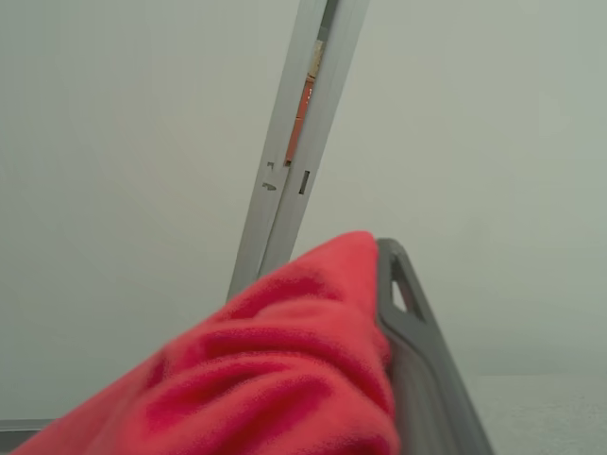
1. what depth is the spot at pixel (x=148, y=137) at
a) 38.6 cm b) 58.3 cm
b
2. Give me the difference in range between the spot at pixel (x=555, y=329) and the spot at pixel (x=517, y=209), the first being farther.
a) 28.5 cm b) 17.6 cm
b
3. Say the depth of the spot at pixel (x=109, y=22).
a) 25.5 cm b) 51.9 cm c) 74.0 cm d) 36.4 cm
b
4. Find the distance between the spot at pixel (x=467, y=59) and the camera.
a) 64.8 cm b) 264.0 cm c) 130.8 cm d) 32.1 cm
a
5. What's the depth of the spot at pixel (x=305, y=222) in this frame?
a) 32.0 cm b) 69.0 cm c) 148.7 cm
b
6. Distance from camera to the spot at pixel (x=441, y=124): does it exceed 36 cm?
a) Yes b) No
a
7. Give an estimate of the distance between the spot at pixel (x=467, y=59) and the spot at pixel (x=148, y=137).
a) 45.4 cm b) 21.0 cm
a
